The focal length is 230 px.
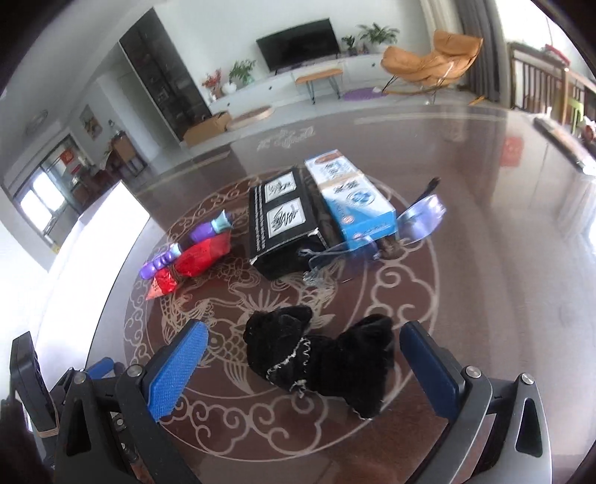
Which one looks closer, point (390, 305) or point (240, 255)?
point (390, 305)

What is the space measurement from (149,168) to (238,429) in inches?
164.66

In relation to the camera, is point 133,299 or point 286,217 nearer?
point 286,217

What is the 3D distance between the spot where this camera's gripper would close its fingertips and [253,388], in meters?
0.06

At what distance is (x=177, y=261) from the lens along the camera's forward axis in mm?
205

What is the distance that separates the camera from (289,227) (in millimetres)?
167

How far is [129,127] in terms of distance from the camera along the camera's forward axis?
276.7 cm

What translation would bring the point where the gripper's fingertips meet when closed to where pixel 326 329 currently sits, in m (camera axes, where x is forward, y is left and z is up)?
(0.017, -0.016, -0.012)

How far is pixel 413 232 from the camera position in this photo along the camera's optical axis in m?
0.17

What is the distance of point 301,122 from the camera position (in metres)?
0.40

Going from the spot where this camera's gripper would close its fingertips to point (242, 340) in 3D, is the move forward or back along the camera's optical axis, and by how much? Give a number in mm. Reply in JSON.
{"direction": "forward", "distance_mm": 30}

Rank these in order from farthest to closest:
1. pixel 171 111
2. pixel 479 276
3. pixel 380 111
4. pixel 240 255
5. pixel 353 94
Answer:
1. pixel 171 111
2. pixel 353 94
3. pixel 380 111
4. pixel 240 255
5. pixel 479 276

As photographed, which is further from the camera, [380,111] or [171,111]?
[171,111]

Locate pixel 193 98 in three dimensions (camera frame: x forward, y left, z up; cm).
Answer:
(238.1, 148.2, 217.5)

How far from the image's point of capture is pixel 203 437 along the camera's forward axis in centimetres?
11.7

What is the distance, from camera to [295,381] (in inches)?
4.56

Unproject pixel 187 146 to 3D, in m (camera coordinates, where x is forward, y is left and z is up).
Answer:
(2.791, 1.659, 1.585)

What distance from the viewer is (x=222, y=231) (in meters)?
0.23

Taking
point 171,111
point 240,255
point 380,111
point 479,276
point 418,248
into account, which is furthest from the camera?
point 171,111

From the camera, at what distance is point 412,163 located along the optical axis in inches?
8.72

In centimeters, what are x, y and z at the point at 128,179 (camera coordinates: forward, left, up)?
(324.2, 322.0, 141.4)

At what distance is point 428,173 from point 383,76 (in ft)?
8.40

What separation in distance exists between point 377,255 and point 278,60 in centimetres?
293.7

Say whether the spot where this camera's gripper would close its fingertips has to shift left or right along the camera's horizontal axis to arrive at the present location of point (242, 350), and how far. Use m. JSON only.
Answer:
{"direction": "left", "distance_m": 0.044}

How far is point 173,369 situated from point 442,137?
1.169 ft

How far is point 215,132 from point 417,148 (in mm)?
2867

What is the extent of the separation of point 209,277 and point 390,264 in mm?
164
